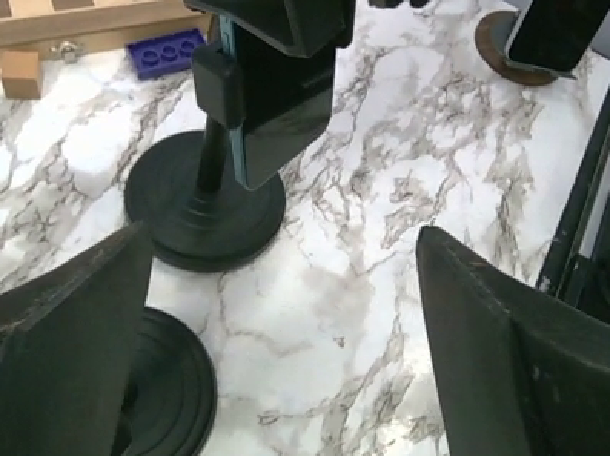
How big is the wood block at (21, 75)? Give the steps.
Real size ~ 3.5 cm
Edges: (21, 51), (21, 99)
Apparent size = 99 - 51 = 48 px
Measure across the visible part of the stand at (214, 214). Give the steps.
Real size ~ 10.9 cm
Edges: (149, 149), (256, 256)
Apparent size = sqrt((256 - 149)**2 + (256 - 149)**2) = 151 px
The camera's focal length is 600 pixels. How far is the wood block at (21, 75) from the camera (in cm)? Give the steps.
Depth = focal length * real size / apparent size = 600 * 3.5 / 48 = 43.8 cm
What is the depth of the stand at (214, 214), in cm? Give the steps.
Depth = focal length * real size / apparent size = 600 * 10.9 / 151 = 43.3 cm
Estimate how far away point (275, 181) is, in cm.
44.4
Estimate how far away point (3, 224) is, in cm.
39.7
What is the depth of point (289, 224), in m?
0.441
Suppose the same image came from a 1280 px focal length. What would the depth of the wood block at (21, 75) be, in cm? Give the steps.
Depth = focal length * real size / apparent size = 1280 * 3.5 / 48 = 93.3 cm
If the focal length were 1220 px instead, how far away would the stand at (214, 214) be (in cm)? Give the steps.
Depth = focal length * real size / apparent size = 1220 * 10.9 / 151 = 88.1 cm
